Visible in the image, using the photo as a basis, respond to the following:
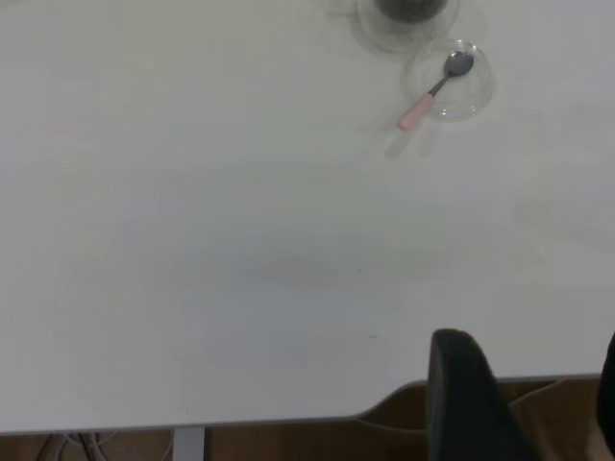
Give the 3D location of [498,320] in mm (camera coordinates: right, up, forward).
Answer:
(151, -68, 484)

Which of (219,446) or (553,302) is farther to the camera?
(219,446)

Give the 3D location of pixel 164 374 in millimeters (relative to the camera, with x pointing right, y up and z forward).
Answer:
(-118, -108, 466)

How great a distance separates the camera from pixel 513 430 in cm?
8.7

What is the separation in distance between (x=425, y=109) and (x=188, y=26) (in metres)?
0.26

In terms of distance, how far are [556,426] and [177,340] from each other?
996mm

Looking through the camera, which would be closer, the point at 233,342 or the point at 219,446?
the point at 233,342

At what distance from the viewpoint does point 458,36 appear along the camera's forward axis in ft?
1.99

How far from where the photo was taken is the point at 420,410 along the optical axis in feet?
3.90

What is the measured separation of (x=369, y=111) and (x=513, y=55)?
16.2 centimetres

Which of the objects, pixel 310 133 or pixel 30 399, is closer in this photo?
pixel 30 399

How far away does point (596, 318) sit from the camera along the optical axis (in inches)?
19.10

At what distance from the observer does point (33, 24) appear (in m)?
0.61

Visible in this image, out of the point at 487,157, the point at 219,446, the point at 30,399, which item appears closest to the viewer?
the point at 30,399

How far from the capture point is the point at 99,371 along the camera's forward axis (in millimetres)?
467

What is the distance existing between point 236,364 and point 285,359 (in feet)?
0.13

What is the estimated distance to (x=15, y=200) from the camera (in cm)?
52.9

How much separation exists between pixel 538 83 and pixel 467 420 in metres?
0.56

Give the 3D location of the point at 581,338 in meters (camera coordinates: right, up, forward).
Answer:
(0.215, -0.082, 0.479)

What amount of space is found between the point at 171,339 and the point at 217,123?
21.3cm

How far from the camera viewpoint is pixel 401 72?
1.933 ft

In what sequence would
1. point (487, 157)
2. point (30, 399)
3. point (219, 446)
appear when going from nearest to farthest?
point (30, 399) → point (487, 157) → point (219, 446)

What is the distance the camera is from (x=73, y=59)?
59.6cm
